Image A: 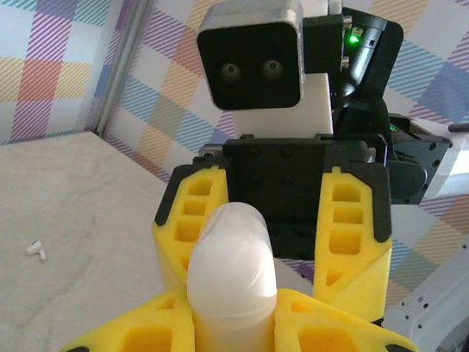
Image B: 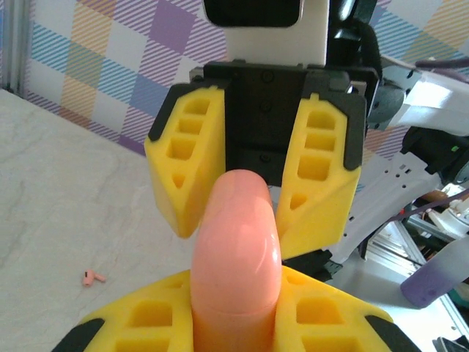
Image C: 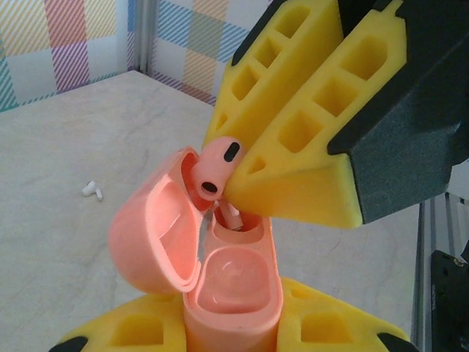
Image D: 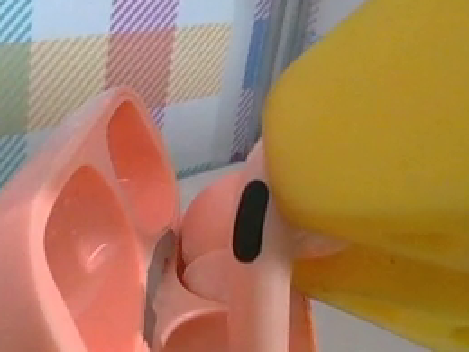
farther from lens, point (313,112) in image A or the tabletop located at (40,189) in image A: The tabletop located at (40,189) in image A
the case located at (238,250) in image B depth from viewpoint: 6cm
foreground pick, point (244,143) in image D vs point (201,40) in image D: Point (201,40) in image D
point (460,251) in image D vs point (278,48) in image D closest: Point (460,251) in image D
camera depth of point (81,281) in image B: 40cm
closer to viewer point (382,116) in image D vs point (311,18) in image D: Point (382,116) in image D
